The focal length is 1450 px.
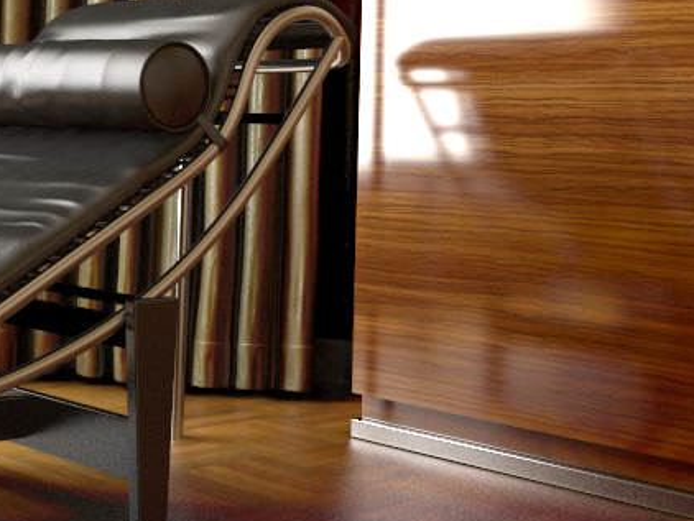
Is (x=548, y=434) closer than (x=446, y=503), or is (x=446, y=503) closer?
(x=446, y=503)

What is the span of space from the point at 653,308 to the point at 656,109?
1.03 feet

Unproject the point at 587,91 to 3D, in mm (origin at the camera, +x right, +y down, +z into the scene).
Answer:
(398, -279, 2396)

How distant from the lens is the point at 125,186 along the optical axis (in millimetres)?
1999

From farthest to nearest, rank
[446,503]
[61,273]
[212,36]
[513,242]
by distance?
1. [513,242]
2. [446,503]
3. [212,36]
4. [61,273]

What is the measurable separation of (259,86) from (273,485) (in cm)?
104

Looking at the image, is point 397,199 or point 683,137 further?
point 397,199

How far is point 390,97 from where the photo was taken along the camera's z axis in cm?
271

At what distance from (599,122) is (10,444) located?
3.92 feet

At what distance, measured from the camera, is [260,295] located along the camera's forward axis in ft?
10.4

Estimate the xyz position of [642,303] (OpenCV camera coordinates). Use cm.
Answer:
(47, 6, 235)

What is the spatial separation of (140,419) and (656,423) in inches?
32.8

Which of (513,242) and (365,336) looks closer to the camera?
(513,242)

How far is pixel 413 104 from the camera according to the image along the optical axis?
8.76ft

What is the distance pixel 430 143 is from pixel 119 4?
62 cm

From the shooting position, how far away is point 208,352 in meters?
3.18

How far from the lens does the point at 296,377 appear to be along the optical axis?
10.4 ft

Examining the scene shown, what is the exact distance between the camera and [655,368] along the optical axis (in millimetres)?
2338

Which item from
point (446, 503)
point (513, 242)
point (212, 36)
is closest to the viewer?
point (212, 36)

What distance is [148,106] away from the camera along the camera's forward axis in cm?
202

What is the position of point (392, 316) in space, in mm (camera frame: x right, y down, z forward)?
(83, 100, 2733)

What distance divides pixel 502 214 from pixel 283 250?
32.1 inches

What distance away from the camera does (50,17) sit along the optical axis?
3.23 meters
